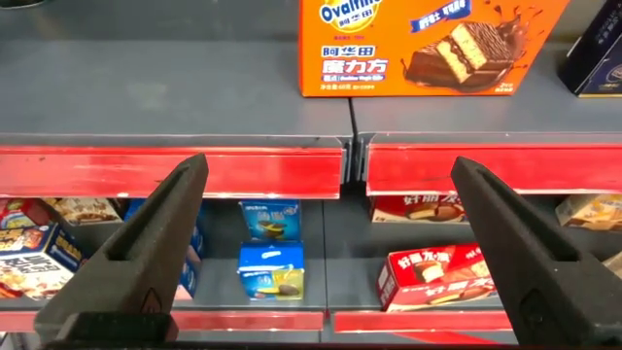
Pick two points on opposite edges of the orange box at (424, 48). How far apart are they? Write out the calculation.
True size ~ 17.3 cm
Opposite edges: (298, 48), (540, 48)
Size in pixels = 540 - 298 = 242 px
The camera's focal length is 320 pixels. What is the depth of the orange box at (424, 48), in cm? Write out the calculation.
Depth = focal length * true size / size in pixels = 320 * 17.3 / 242 = 22.9 cm
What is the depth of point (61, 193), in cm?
24.8
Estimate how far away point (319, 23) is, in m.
0.21
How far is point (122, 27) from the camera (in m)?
0.34
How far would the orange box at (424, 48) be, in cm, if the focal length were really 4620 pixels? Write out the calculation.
Depth = focal length * true size / size in pixels = 4620 * 17.3 / 242 = 330.3 cm
